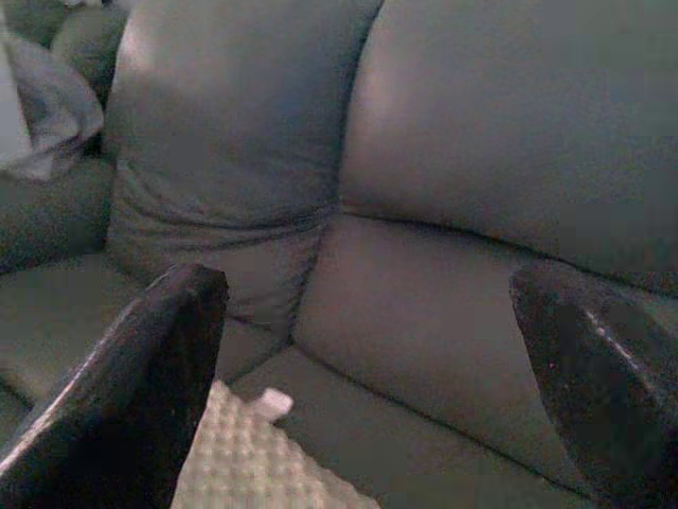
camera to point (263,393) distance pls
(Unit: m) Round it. Somewhere near 0.63m.
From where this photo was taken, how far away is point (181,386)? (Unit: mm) 74mm, roughly.
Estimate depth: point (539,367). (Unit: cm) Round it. 9cm from the camera.
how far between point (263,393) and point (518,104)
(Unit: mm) About 513mm apart.
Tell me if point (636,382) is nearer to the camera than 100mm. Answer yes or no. Yes
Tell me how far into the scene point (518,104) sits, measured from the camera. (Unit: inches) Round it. About 20in from the camera.
